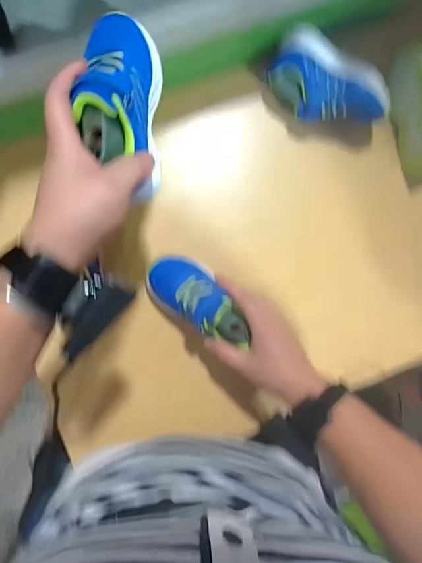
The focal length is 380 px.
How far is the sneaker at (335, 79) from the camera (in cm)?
49.8
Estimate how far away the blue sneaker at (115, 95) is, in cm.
32.6
